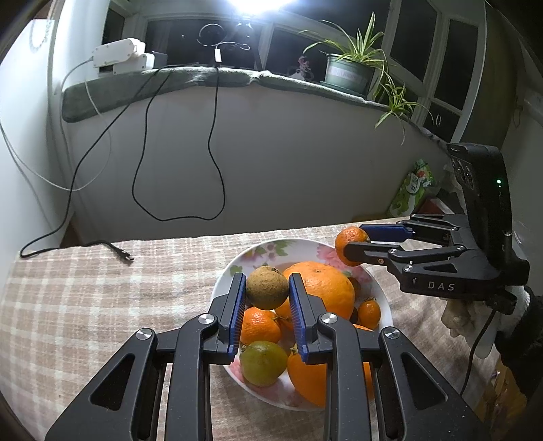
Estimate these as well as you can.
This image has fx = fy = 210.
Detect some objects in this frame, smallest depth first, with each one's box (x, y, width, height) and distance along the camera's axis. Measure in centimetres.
large orange fruit: [287, 346, 87, 61], 9.6 cm
green lime: [240, 341, 48, 46], 11.7 cm
large orange fruit: [240, 307, 41, 38], 14.6 cm
large orange fruit: [275, 262, 80, 59], 15.4 cm
white floral plate: [212, 238, 181, 173], 22.6 cm
potted spider plant: [375, 72, 59, 73], 36.5 cm
potted spider plant: [303, 12, 84, 85], 43.1 cm
green snack bag: [387, 159, 49, 58], 70.3 cm

